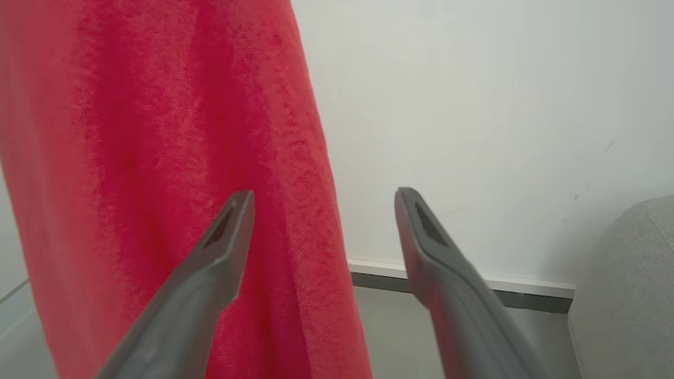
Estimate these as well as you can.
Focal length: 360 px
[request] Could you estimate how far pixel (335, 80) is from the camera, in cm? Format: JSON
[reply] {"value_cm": 57.2}
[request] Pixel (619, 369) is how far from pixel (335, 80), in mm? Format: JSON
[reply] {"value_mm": 512}
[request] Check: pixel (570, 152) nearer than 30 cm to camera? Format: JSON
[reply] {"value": false}
